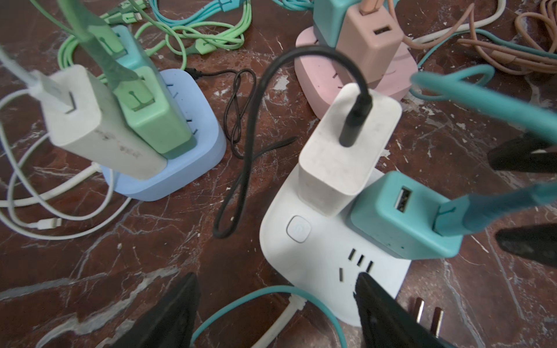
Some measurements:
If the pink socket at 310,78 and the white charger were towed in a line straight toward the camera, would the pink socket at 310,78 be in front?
no
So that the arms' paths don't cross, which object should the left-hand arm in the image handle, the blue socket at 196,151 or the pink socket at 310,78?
the blue socket
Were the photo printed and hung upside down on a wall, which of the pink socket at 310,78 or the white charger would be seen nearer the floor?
the pink socket
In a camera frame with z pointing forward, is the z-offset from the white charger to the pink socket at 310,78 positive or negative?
positive
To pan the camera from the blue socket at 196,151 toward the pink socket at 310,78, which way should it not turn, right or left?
left
